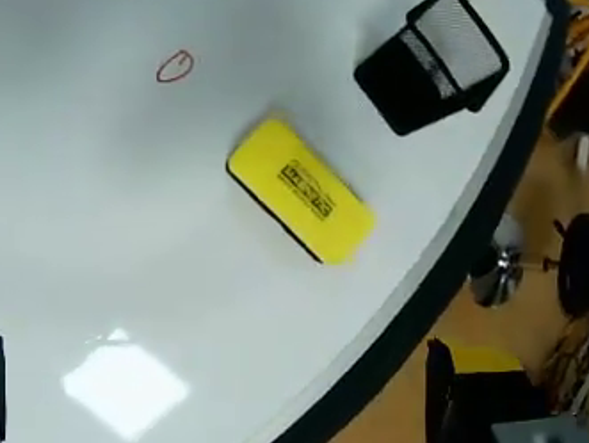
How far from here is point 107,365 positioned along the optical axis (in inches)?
9.48

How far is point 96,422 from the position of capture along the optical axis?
23.6 centimetres

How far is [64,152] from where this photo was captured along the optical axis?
0.234 metres

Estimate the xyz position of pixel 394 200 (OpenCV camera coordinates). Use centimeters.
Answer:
(8.6, -1.7, 31.3)

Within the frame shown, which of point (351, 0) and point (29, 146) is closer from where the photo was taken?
point (29, 146)

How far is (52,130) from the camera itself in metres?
0.230

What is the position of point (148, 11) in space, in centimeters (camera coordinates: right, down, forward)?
(-11.3, -17.1, 25.3)

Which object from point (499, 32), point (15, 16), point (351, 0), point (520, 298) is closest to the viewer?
point (15, 16)

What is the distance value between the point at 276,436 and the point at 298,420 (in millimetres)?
22

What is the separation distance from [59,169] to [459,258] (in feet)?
1.160

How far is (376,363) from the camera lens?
308mm

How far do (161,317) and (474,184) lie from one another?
0.307 metres

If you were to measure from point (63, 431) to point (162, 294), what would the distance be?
151mm

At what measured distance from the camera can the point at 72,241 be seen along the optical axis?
235 mm

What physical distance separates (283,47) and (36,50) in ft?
0.679

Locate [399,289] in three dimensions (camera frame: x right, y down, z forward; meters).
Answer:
(0.092, 0.059, 0.313)

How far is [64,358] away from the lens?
9.08 inches

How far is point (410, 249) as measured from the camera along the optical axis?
1.041ft

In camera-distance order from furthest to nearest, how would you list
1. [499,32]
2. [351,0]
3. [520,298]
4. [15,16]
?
[520,298] → [499,32] → [351,0] → [15,16]

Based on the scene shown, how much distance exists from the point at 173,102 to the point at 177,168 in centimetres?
5.1

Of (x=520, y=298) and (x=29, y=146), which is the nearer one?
(x=29, y=146)

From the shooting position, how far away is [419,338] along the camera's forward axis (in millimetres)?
324

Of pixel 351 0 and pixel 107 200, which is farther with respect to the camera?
pixel 351 0
